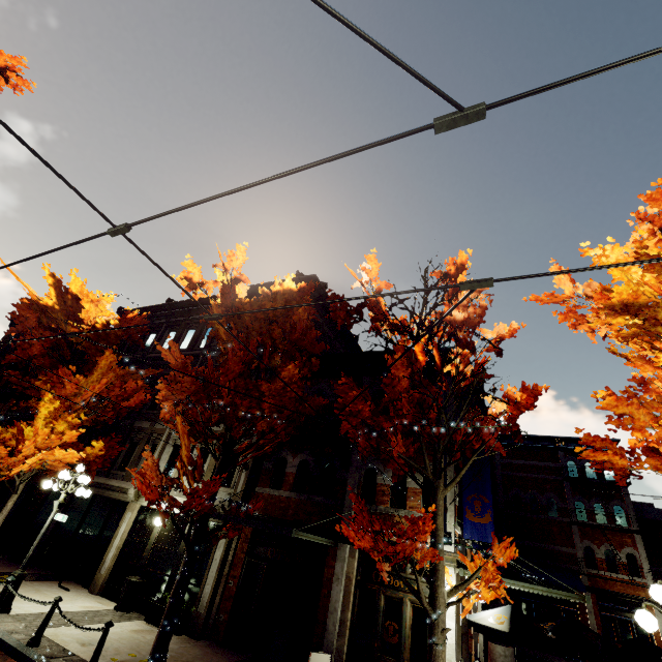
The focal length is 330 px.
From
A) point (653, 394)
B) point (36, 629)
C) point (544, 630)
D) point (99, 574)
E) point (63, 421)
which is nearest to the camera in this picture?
point (653, 394)

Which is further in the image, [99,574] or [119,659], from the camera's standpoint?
[99,574]

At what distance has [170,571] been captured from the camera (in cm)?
1148

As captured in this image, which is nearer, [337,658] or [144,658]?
[144,658]

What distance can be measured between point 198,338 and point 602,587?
88.5 feet

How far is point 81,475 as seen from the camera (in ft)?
33.5

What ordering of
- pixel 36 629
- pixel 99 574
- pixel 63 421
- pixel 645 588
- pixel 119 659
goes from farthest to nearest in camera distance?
pixel 645 588
pixel 99 574
pixel 63 421
pixel 36 629
pixel 119 659

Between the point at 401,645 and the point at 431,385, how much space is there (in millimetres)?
6745

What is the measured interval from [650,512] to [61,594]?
3135 cm

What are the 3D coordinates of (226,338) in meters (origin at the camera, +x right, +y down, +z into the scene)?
(-3.07, 0.23, 9.66)

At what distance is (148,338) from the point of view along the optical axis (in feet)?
70.2

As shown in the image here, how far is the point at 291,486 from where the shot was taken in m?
11.8

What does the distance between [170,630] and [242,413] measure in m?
4.55

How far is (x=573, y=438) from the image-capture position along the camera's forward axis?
75.2ft

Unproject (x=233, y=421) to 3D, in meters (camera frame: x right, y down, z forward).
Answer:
(-2.51, 2.32, 8.50)

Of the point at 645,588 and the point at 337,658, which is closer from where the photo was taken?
the point at 337,658

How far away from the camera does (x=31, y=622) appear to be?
845 centimetres

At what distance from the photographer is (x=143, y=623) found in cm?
1023

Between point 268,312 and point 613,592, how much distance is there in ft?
80.8

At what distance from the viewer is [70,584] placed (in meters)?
12.6

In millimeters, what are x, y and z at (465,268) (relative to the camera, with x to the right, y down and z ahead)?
(3396, -1575, 8328)

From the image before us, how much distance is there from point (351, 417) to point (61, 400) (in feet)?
39.0

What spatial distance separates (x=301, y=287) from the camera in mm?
10008
